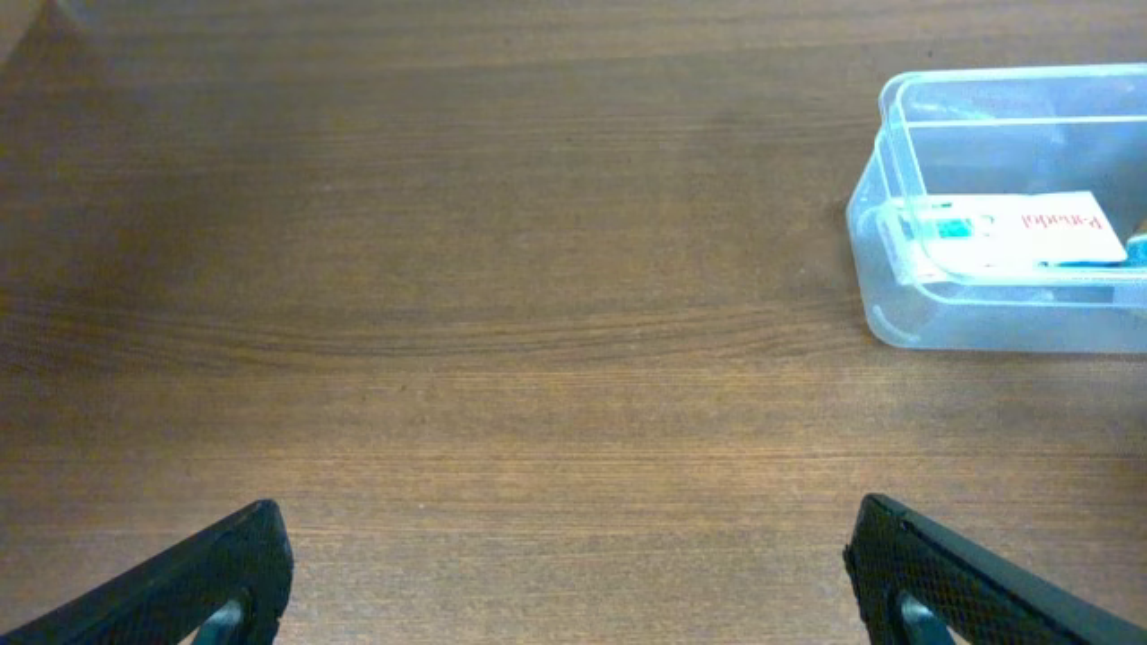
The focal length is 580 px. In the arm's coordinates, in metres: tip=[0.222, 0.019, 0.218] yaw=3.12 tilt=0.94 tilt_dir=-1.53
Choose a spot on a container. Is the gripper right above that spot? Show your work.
Container: at (1033, 131)
Going straight down, the gripper lands at: (604, 596)
Offset right in the image ≈ 0.260 m
Offset up in the image ≈ 0.249 m
Image right, in the arm's axes = (cos(yaw), sin(yaw)) = (cos(3.12), sin(3.12)) = (-1.000, 0.022)
Image up, in the arm's axes = (-sin(yaw), cos(yaw)) = (-0.022, -1.000)
Move = offset right × image right + offset up × image up = 0.260 × (-1.000, 0.022) + 0.249 × (-0.022, -1.000) = (-0.265, -0.243) m
Goal = tip + move = (0.222, 0.019) + (-0.265, -0.243) = (-0.043, -0.224) m
Distance to move = √((-0.265)² + (-0.243)²) = 0.360 m
Lined up (within 0.02 m)? 0.360 ≥ 0.02, so no
